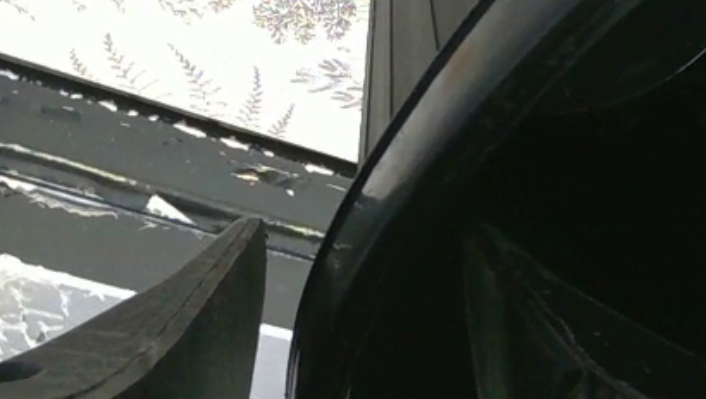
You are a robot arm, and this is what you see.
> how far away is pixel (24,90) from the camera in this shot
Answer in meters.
That's 0.371 m.
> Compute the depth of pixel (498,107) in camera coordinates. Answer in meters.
The depth is 0.073 m.
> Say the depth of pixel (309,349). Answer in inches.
About 4.0 in from the camera.
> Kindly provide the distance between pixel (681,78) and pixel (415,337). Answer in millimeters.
Straight line: 264 mm.
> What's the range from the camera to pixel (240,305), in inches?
I'd say 4.6 in.
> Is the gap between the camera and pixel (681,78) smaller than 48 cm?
Yes.
